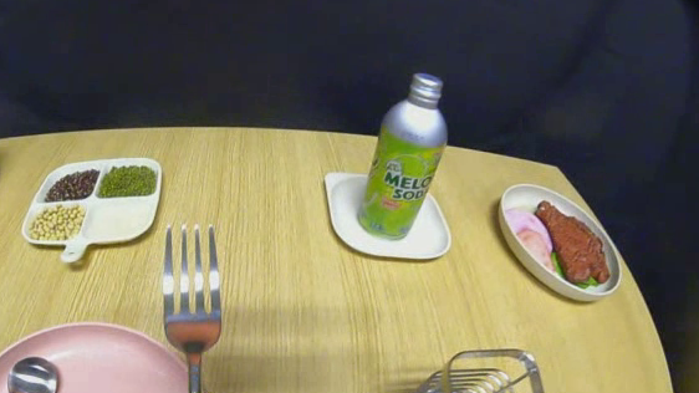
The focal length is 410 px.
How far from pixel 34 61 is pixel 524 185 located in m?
0.833

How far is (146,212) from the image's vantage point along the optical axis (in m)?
0.405

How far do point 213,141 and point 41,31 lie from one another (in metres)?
0.399

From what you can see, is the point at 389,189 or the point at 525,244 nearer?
the point at 389,189

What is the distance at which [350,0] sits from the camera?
56.1 cm

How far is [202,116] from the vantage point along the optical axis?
67.8 cm

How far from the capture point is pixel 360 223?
46.3 cm

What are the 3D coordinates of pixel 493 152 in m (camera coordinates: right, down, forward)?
(0.291, -0.109, 0.775)

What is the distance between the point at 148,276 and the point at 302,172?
0.860 ft

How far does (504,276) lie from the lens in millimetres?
440

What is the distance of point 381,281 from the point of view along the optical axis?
39.9 centimetres

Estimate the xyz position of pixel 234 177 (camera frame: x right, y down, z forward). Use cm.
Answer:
(-14.4, -3.0, 50.8)

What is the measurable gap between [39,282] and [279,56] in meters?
0.510

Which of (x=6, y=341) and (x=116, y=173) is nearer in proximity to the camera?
(x=6, y=341)

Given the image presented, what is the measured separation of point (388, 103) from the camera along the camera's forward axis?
690 mm

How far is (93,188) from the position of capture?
1.402ft

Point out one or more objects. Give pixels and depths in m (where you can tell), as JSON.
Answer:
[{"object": "steel fork", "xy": [192, 294]}, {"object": "green soda bottle", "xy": [403, 161], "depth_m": 0.376}, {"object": "round wooden table", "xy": [300, 312], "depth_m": 0.349}]

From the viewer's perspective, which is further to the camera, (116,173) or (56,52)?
(56,52)
